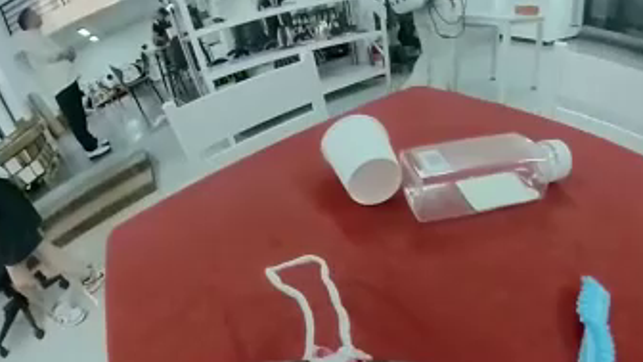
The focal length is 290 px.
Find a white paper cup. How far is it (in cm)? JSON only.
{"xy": [356, 150], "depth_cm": 25.3}
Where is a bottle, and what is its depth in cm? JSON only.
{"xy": [467, 177], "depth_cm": 23.1}
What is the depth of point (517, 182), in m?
0.24
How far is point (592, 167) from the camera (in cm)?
26.8
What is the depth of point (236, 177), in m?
0.36
